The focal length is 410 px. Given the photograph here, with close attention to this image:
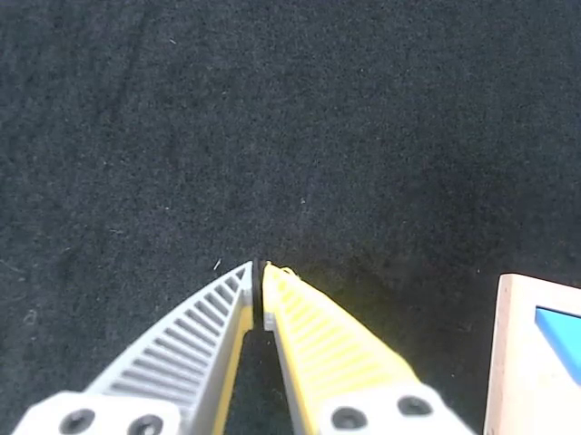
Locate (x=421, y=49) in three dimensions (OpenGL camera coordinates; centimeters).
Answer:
(6.4, 7.4, -18.8)

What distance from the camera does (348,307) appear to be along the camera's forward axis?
0.157 m

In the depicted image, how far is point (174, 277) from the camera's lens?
0.499 feet

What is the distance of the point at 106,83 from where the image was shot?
166mm

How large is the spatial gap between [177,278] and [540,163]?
16.2 cm

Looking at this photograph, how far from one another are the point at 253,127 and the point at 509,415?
0.145m

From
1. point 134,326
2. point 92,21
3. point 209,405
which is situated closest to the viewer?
point 209,405

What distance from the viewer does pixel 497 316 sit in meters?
0.163

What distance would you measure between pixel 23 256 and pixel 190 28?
0.366ft

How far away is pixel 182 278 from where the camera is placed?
152mm

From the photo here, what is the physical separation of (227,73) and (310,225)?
7.3cm

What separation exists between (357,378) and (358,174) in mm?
100

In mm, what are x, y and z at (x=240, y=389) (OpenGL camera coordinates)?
(-14, -63, -146)

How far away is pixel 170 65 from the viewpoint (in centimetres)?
17.1

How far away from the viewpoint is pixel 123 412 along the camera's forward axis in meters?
0.071

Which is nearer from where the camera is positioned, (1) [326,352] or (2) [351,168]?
(1) [326,352]

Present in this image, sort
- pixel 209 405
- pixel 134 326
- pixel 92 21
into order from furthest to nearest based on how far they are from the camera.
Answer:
pixel 92 21 > pixel 134 326 > pixel 209 405

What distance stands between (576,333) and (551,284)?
2.1 centimetres

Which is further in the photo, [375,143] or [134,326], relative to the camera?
[375,143]

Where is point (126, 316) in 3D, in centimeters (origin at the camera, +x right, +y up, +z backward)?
(-5.5, -3.7, -14.7)

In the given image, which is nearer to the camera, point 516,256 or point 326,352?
point 326,352

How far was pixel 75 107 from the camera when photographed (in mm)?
162

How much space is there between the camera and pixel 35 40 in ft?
0.542
